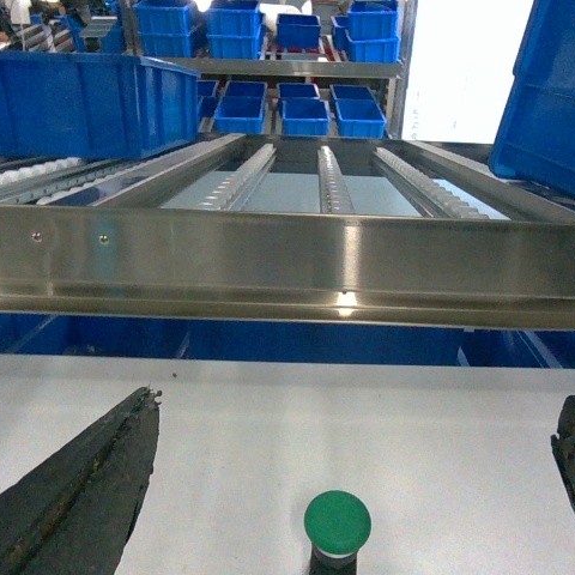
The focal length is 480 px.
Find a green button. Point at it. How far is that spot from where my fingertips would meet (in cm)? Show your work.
Where the fingertips would meet: at (353, 405), depth ≈ 10.1 cm
Green button: at (338, 522), depth ≈ 26.8 cm
Ahead = object depth − fingertip depth = 26.8 − 10.1 = 16.7 cm
Right of the fingertips ≈ 0.7 cm
Down from the fingertips ≈ 10.4 cm
Straight-line distance = √(ahead² + right² + down²) = √(16.7² + 0.7² + 10.4²) = 19.7 cm
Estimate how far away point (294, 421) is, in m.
0.43
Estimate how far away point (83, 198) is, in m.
0.54
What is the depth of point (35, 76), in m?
0.81
